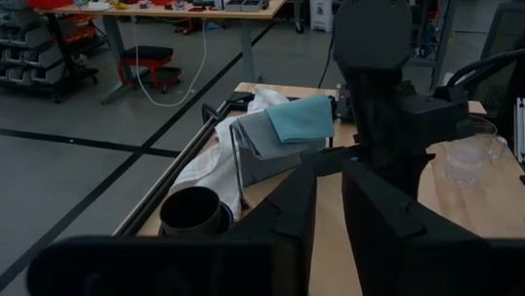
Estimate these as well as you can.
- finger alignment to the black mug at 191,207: left 17.6 cm and down 21.6 cm
